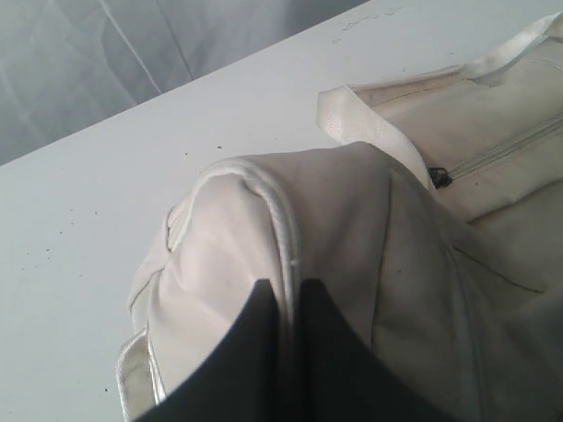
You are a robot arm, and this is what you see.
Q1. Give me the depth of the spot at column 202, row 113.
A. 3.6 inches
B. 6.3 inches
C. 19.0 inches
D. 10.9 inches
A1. C

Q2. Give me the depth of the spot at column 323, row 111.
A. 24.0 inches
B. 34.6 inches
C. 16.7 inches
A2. C

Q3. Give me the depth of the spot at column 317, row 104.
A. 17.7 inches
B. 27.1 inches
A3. A

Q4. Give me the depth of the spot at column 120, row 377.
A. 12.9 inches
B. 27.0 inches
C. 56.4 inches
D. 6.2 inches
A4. A

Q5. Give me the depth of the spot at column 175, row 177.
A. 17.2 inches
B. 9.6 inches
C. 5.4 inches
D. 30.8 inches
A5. A

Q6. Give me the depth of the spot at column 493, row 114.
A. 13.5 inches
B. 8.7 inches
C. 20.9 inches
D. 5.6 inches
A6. A

